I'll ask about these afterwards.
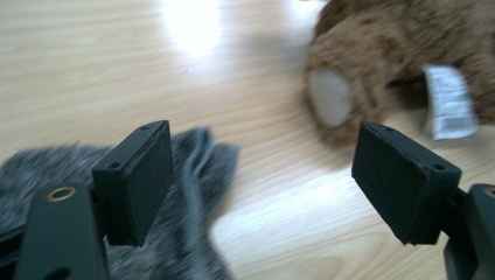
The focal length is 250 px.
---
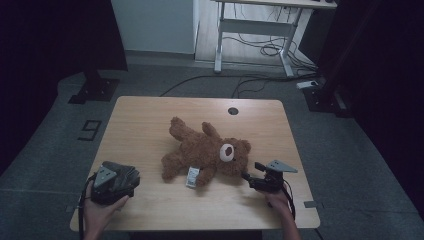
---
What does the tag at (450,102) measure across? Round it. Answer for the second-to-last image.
Edge to edge, the tag at (450,102) spans 0.03m.

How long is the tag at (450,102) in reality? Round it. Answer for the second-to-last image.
The physical length of the tag at (450,102) comes to roughly 0.06m.

